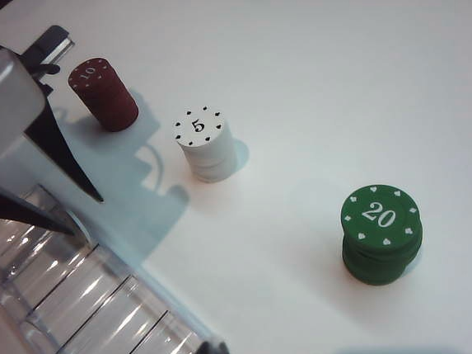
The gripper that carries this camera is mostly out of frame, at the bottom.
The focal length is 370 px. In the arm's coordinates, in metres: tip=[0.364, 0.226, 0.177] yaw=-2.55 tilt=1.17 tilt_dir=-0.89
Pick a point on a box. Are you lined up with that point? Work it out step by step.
Box: at (105, 317)
Where the gripper would land, going straight down: below the image
Gap right in the image ≈ -0.123 m
Gap up in the image ≈ 0.054 m
Image right, in the arm's axes = (cos(yaw), sin(yaw)) = (cos(-2.55), sin(-2.55)) = (-0.830, -0.558)
Image up, in the arm's axes = (-sin(yaw), cos(yaw)) = (0.558, -0.830)
Move = gap right × image right + gap up × image up = -0.123 × (-0.830, -0.558) + 0.054 × (0.558, -0.830) = (0.132, 0.024) m
Goal = tip + move = (0.364, 0.226) + (0.132, 0.024) = (0.496, 0.250) m
Distance to move = √(0.132² + 0.024²) = 0.134 m
Lined up (within 0.02 m)? 0.134 ≥ 0.02, so no
